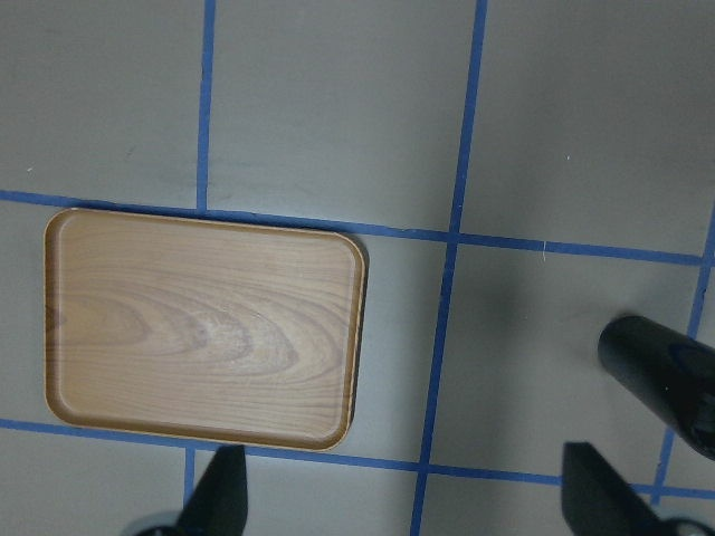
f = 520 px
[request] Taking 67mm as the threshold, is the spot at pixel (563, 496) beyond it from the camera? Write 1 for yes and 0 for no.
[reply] 1
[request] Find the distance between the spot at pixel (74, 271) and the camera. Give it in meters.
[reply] 0.508m.
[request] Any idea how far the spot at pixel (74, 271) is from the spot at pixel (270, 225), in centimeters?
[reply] 20.1cm.
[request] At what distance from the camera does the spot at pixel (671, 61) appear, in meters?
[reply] 0.464m.
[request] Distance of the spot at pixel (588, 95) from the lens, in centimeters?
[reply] 47.0cm.
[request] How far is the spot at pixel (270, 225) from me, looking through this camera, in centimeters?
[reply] 49.7cm.
